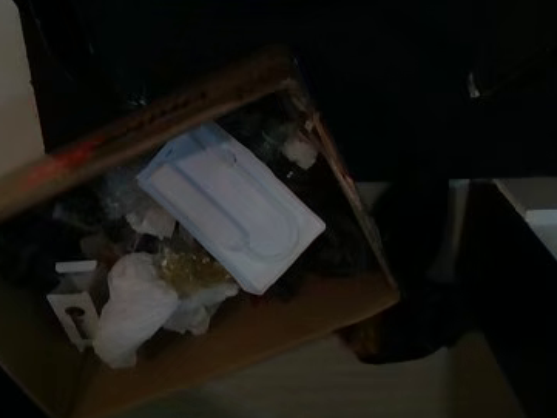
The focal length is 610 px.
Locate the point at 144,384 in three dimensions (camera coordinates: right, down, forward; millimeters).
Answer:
(-150, 196, 694)

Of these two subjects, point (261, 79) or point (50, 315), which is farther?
point (50, 315)

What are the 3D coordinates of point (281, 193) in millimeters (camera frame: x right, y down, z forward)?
(3, -16, 598)

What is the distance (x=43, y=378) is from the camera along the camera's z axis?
683 mm

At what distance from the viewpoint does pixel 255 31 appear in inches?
25.40

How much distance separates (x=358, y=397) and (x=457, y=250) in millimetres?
259

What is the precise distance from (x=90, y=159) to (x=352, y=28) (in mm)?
307

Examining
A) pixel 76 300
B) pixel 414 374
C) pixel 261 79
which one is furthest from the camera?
pixel 414 374

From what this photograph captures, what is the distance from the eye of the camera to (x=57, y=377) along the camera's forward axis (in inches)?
27.72

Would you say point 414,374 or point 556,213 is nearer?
point 556,213

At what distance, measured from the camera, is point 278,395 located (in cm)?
89.1

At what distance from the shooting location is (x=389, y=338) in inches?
30.59

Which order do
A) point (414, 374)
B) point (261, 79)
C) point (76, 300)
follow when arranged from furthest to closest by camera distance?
point (414, 374), point (76, 300), point (261, 79)

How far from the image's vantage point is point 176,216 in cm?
58.2

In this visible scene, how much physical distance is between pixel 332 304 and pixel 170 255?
0.601 ft

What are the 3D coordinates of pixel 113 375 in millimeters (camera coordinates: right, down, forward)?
(-193, 194, 721)

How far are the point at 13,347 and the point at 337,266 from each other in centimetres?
35.7

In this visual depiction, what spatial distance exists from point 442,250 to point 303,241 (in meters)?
0.28

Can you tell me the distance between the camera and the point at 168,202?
0.58 meters

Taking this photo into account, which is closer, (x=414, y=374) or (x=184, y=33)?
(x=184, y=33)

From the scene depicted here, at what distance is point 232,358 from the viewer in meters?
0.68

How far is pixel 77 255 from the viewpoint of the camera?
68.8cm

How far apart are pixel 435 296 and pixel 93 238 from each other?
425 mm
